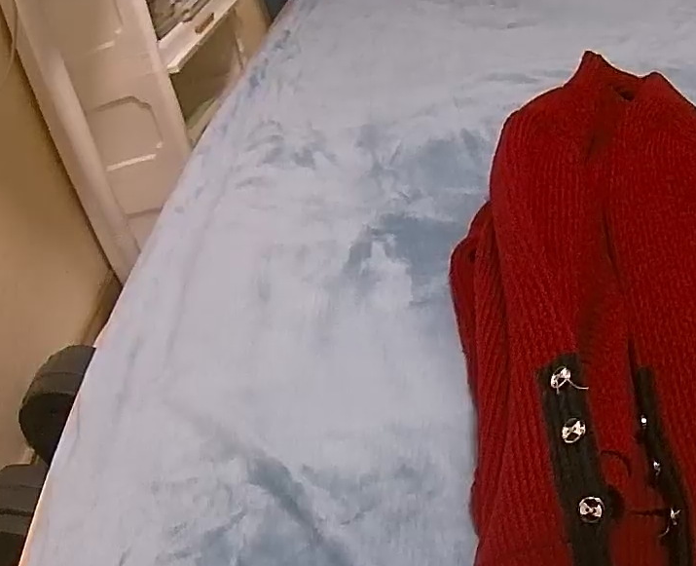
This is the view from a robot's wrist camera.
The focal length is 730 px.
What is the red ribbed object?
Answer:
It is a red knitted sweater or cardigan with dark trim and shiny buttons.
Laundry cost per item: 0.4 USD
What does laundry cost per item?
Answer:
0.4 USD
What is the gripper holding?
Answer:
Nothing; no gripper is visible.
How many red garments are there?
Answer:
Just one
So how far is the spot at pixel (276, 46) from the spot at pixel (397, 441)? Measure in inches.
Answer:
It's about 35.6 inches.
